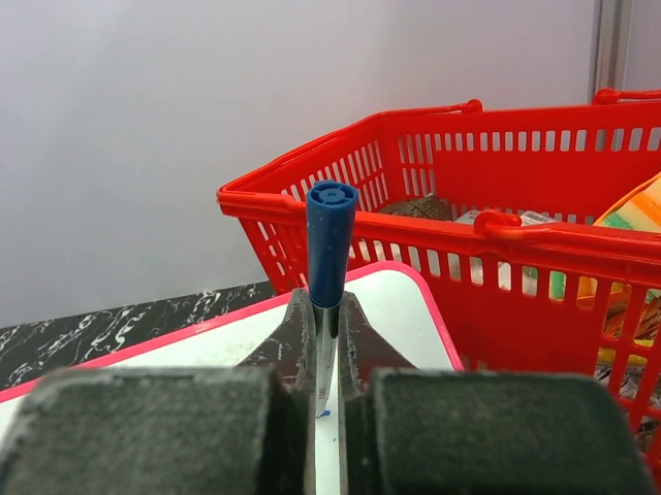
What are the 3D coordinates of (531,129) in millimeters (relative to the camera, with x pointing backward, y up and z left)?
(-469, 143, -230)

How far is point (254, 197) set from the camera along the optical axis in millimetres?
368

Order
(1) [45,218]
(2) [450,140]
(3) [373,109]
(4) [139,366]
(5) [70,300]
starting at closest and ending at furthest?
1. (4) [139,366]
2. (2) [450,140]
3. (3) [373,109]
4. (1) [45,218]
5. (5) [70,300]

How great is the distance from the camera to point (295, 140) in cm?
61.4

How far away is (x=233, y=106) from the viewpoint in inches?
23.21

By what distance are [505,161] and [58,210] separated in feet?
2.275

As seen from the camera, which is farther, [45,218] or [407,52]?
[45,218]

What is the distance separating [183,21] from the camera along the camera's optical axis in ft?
1.759

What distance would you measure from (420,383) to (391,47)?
1.970 feet

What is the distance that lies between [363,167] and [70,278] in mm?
569

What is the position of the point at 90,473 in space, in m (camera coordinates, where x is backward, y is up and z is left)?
(-0.029, -0.016, 0.018)

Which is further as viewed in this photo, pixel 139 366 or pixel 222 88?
pixel 222 88

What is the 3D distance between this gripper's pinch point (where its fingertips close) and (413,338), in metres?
0.099

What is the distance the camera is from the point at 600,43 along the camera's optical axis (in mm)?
533

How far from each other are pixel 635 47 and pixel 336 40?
38.4 cm

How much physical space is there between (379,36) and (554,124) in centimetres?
25.7

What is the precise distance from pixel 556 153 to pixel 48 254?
806 mm

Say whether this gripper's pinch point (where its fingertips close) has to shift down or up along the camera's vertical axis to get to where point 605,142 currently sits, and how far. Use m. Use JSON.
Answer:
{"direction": "up", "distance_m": 0.136}

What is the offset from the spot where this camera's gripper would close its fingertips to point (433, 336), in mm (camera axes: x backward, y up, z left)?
(-82, -29, -58)

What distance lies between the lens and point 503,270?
0.273 m

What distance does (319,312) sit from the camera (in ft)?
0.418

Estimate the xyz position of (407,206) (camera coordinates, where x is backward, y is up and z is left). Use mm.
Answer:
(-515, 58, -93)

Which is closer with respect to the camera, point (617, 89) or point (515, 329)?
point (515, 329)

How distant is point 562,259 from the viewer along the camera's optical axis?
0.213 metres

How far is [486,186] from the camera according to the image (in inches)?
20.98

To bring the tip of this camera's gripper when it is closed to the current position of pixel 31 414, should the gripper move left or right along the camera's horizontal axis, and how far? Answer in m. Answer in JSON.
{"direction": "left", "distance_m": 0.023}

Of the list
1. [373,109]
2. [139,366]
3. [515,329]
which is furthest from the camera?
[373,109]
